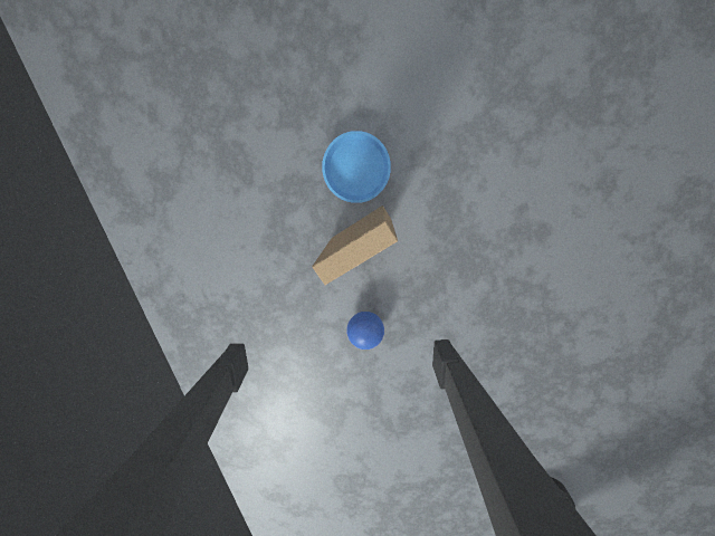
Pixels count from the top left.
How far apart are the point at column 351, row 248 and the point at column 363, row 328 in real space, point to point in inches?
5.1
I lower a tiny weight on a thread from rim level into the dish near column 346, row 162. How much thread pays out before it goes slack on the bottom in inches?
0.5
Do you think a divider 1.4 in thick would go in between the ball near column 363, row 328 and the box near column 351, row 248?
yes
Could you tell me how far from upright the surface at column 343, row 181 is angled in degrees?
89
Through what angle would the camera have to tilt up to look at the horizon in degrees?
73
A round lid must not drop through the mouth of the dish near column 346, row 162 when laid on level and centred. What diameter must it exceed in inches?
2.5
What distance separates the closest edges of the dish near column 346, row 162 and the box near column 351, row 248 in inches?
0.5
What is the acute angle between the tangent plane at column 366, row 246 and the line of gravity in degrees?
90
